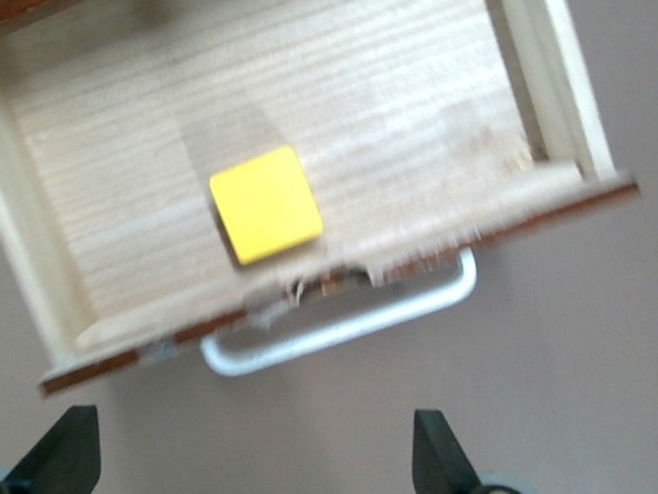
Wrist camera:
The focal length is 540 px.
Were the photo reflected across its vertical midline, where would the white handle end up, right or left? right
In standard image coordinates, where y grows downward, which of the white handle or the yellow block seen at (270, 215) has the larger y value? the white handle
Pulling the white handle toward the side edge of the photo it's closest to: left or right? left
